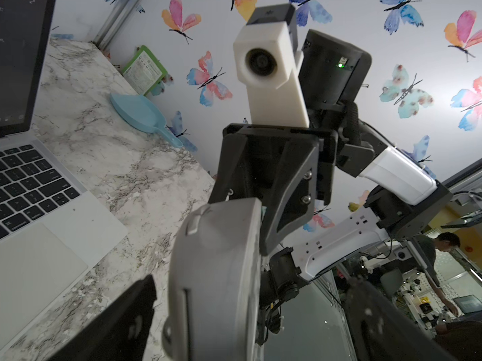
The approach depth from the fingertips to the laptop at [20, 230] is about 15.3 centimeters.
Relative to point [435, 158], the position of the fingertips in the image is lower.
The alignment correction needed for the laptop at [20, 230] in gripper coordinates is 28.7 centimeters left and 10.7 centimeters down.
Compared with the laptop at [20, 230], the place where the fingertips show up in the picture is lower.
